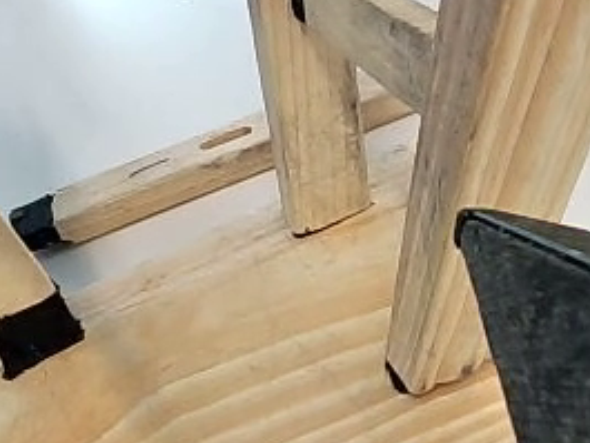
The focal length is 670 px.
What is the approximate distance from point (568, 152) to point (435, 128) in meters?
0.028

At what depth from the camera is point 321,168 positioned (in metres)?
0.286

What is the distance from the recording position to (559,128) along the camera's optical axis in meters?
0.150

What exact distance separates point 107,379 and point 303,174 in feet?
0.382

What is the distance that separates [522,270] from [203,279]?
227 mm

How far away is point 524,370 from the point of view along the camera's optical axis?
3.46 inches

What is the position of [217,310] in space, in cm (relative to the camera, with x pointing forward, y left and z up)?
(28.5, 3.3, -3.8)

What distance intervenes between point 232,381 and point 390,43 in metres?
0.136

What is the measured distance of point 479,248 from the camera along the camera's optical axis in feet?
0.330

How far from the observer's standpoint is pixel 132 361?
0.891 feet

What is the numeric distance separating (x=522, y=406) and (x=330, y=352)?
16.9 centimetres

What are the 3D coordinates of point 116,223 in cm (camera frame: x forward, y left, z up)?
(35.3, 9.5, -0.1)

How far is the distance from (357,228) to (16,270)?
14.7 cm

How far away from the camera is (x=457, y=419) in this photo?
228 mm

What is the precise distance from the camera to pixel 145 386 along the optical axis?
0.855ft

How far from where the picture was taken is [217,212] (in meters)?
0.349

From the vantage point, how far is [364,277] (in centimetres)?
28.2

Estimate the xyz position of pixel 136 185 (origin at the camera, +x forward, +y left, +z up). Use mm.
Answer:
(353, 84, 19)
